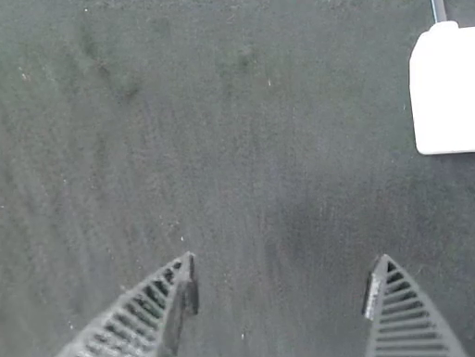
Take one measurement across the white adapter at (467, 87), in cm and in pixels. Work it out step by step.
Real span ~ 4.9 cm
Edges: (467, 28), (467, 151)
Span in pixels = 151 - 28 = 123 px
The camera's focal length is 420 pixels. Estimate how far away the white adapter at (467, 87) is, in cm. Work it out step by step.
Distance from the camera = focal length * real span / span in pixels = 420 * 4.9 / 123 = 16.7 cm
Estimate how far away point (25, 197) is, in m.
0.200
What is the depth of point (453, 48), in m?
0.166
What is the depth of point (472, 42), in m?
0.165
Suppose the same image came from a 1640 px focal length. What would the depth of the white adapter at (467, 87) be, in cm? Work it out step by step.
Distance from the camera = focal length * real span / span in pixels = 1640 * 4.9 / 123 = 65.3 cm
